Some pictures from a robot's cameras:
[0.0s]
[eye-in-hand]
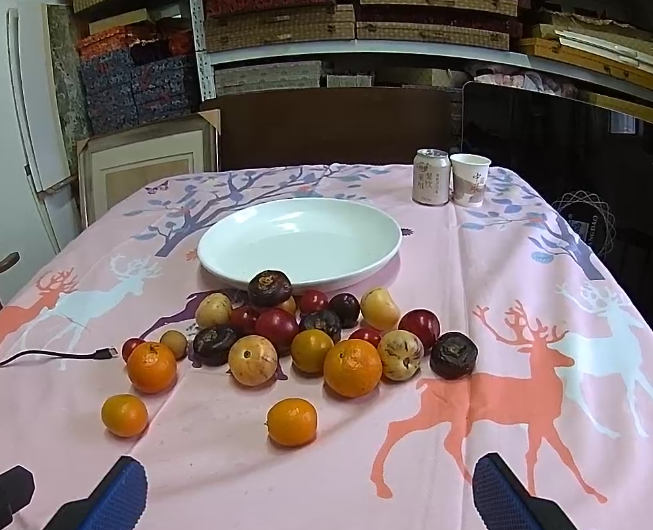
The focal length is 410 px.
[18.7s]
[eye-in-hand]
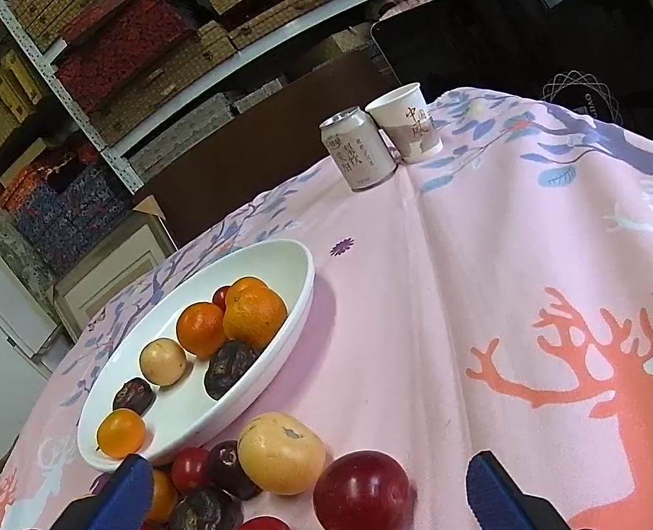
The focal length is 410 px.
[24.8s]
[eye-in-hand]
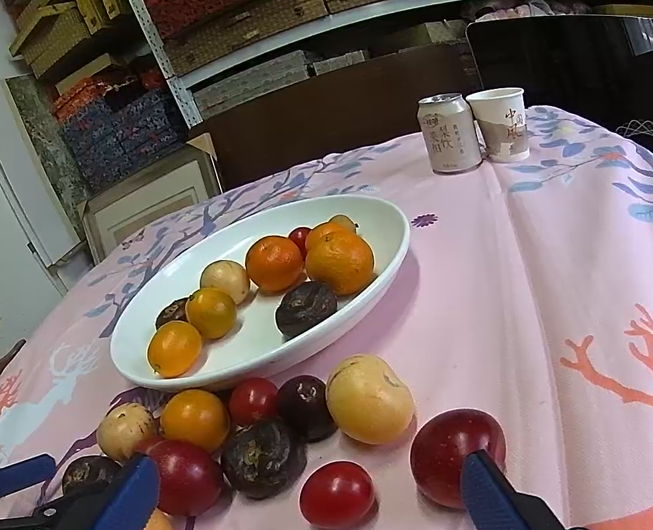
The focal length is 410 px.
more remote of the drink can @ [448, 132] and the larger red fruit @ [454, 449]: the drink can
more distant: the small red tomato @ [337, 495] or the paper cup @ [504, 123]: the paper cup
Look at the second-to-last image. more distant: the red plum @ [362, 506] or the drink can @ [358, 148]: the drink can
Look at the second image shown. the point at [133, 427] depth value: 10 inches
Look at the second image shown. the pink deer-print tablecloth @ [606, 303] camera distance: 7 inches
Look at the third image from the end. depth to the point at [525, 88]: 49 inches
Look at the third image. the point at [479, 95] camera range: 18 inches
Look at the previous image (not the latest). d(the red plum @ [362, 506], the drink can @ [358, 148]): 16 inches
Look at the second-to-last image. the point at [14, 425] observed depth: 41 inches
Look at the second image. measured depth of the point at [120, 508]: 3 inches
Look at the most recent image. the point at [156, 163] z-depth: 51 inches
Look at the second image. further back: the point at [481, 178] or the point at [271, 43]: the point at [271, 43]
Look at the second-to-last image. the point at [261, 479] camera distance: 6 inches
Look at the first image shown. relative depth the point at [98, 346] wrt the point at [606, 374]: 3 inches
